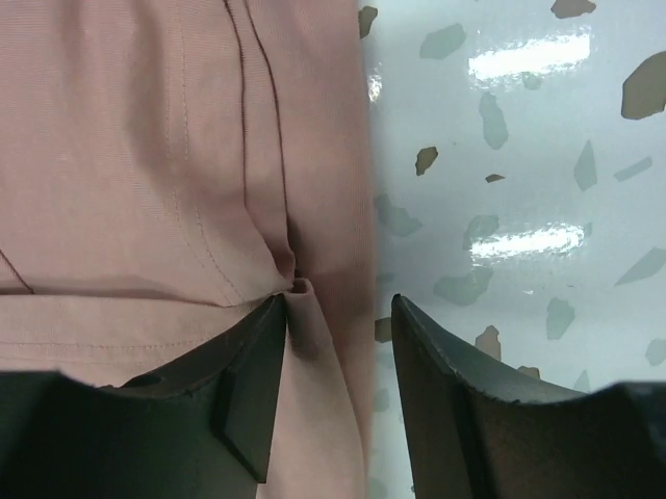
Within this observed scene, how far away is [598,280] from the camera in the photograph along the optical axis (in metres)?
0.14

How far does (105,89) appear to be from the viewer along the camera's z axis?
13.2 centimetres

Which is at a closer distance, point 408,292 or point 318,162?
point 318,162

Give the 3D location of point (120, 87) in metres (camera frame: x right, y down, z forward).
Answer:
(-0.069, -0.053, 0.127)

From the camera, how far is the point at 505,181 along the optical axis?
0.14 metres

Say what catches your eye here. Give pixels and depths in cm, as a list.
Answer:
- pink cloth (156, 156): 12.8 cm

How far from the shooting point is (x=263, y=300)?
0.14 metres

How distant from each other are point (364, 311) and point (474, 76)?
88mm

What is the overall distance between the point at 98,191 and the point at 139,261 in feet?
0.10

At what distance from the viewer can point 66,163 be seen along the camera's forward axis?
148 millimetres

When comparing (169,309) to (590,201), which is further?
(169,309)

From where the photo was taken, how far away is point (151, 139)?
128 millimetres

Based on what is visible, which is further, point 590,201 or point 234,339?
point 590,201

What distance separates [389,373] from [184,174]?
11.1cm

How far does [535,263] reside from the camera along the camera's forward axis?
0.471ft

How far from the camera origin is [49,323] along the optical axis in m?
0.16

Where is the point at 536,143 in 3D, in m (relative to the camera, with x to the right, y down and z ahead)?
(0.062, -0.036, 0.129)

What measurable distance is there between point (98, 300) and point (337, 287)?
93 mm
